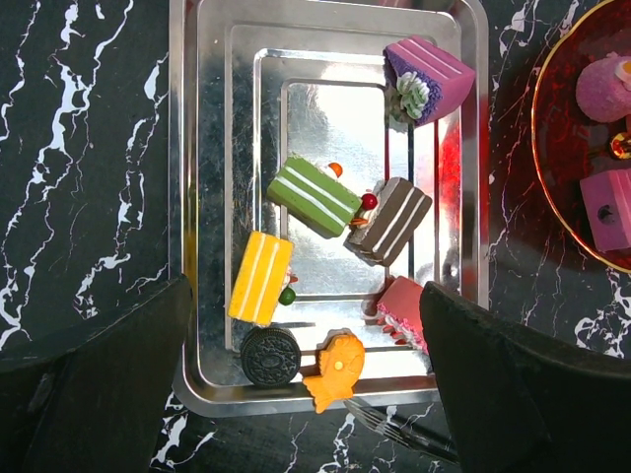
Estimate the true distance between the orange sweet at column 342, row 359 and the silver tray at column 277, row 78.
Options: 10.9 cm | 5.3 cm | 22.7 cm
Answer: 22.7 cm
Estimate the true distance between the yellow sweet at column 257, row 290 and the black cookie at column 270, row 350.
Options: 1.4 cm | 5.1 cm | 2.7 cm | 9.7 cm
Answer: 5.1 cm
Quick check: width of the yellow sweet at column 257, row 290?
Options: 3.2 cm | 1.9 cm | 5.4 cm
Answer: 3.2 cm
The black cookie: how wide?
Options: 4.5 cm | 0.6 cm | 2.2 cm | 1.1 cm
Answer: 4.5 cm
Tell me the distance from the viewpoint to the yellow sweet at column 257, row 290.
Options: 70.8 cm | 44.2 cm | 27.5 cm
Answer: 27.5 cm
Report the longest visible dimension of the yellow sweet at column 257, row 290.
Options: 6.3 cm | 12.6 cm
Answer: 6.3 cm
